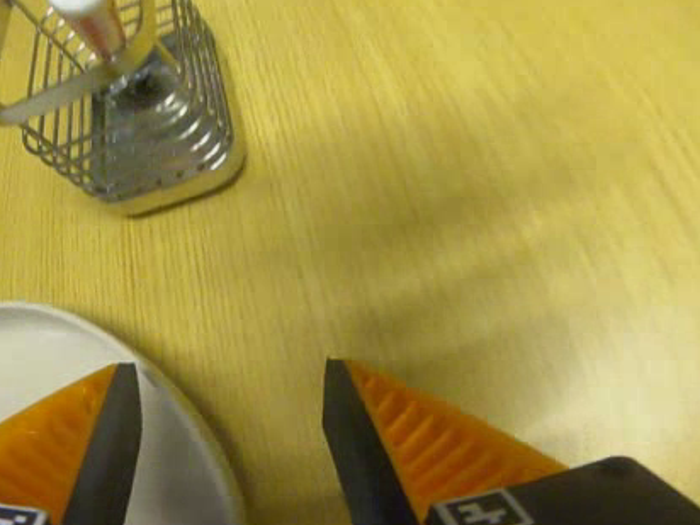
<question>Say the depth of the spot at pixel (444, 153). Roughly is fine.</question>
<answer>It's 0.23 metres away.</answer>
<question>Say the depth of the wooden table near (522, 94). Roughly is fine.</question>
<answer>It's 0.23 metres away.</answer>
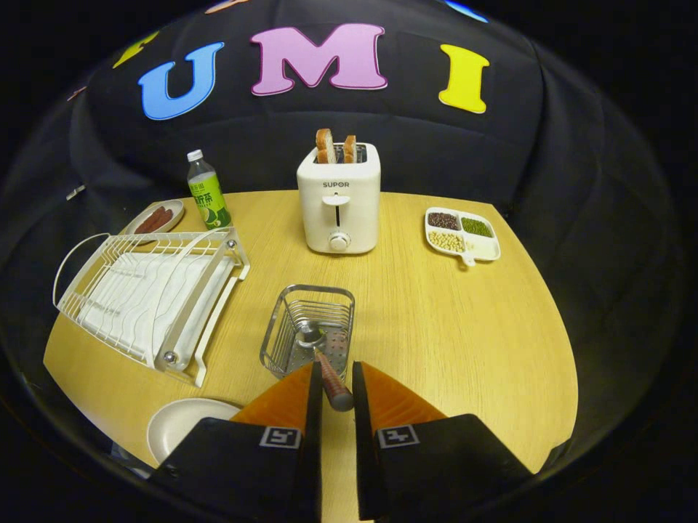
<question>Say the depth of the spot at pixel (275, 173). Roughly is fine.</question>
<answer>It's 0.66 metres away.</answer>
<question>Say the depth of the basket near (307, 327). Roughly is fine.</question>
<answer>It's 0.29 metres away.</answer>
